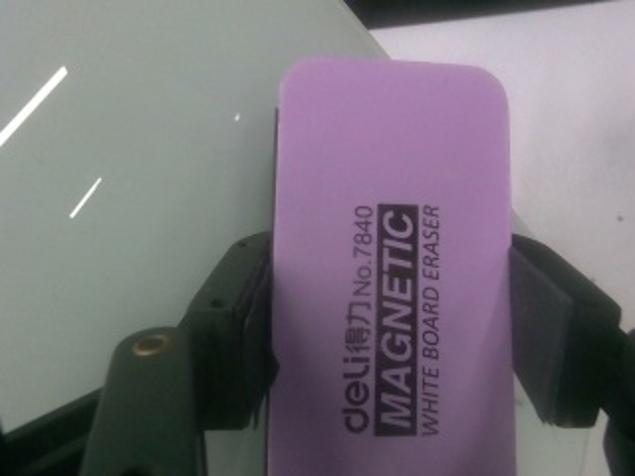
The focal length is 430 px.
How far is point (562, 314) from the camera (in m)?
0.068
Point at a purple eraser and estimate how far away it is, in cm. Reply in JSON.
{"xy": [391, 393], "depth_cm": 7.8}
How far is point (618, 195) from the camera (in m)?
0.277
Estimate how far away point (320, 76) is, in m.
0.084
